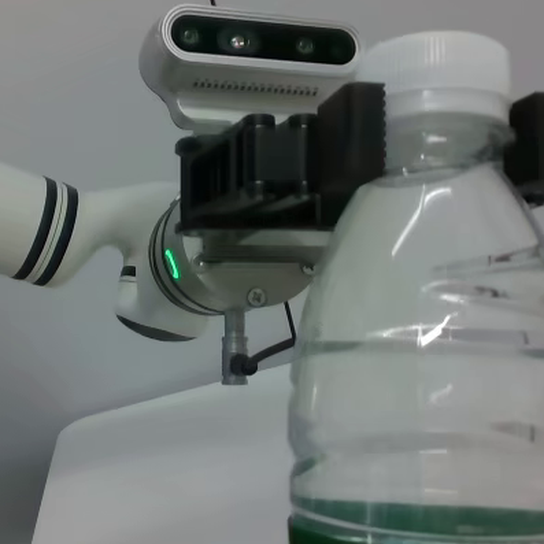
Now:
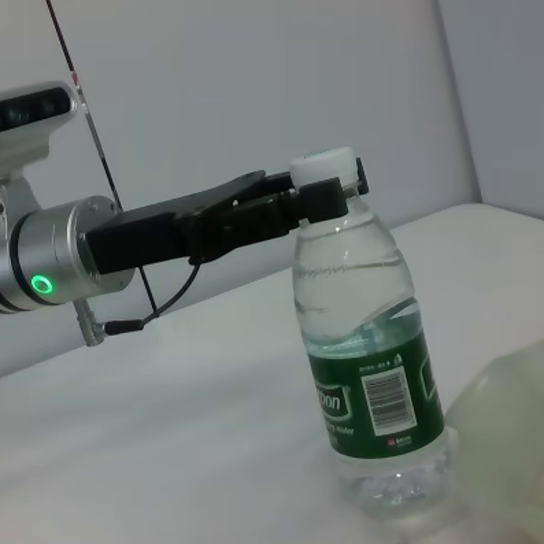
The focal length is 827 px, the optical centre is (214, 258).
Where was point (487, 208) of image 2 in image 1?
out of view
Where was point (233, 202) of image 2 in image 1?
moved
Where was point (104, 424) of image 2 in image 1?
[235, 480]
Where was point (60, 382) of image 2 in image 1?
[195, 420]
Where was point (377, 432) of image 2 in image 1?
out of view
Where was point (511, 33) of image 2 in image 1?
out of view
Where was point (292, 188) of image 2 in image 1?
moved
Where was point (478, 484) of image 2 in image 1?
out of view
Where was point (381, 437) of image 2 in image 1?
out of view
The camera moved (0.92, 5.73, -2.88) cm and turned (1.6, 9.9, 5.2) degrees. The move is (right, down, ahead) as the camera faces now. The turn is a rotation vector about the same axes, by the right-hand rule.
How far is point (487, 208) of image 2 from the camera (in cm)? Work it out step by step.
In image 1: out of view, so can't triangulate
Depth by eye ≈ 84.9 cm
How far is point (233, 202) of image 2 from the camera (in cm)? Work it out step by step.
In image 1: it moved, so can't triangulate
Depth by eye ≈ 41.3 cm
